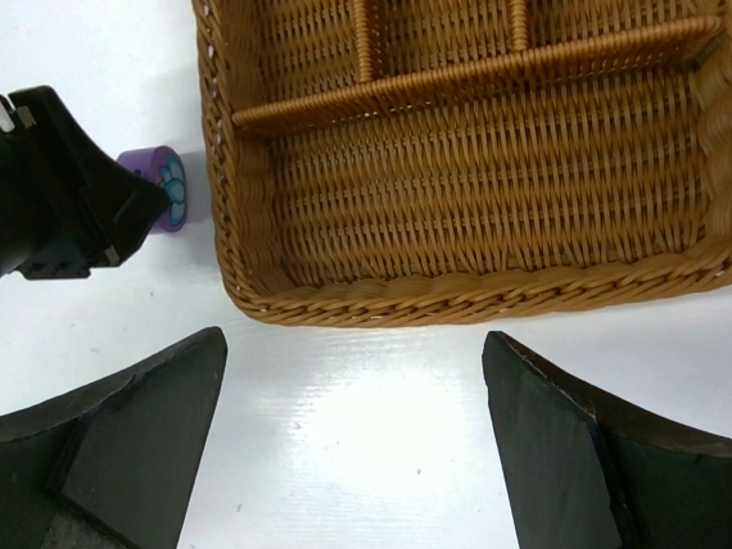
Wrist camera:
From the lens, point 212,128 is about 0.310 m away.
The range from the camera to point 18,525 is 0.064 m.
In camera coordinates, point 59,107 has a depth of 0.257 m.
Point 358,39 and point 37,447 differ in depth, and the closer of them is point 37,447.
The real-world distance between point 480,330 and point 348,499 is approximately 0.154 m.
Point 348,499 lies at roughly 0.354 m from the camera.
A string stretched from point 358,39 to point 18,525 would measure 0.276 m.
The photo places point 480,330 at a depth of 0.324 m.
